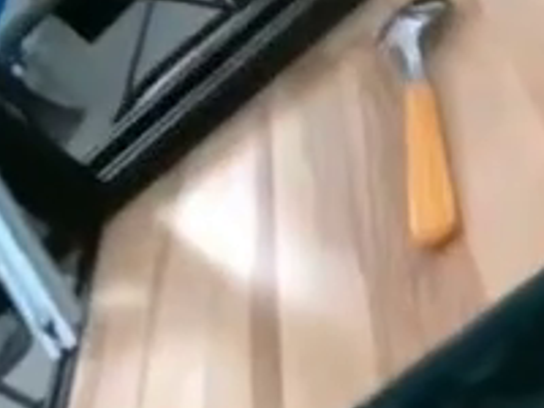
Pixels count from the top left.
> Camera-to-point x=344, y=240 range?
~37.0 cm
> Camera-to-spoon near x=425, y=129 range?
~36.6 cm
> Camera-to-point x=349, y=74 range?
~47.4 cm
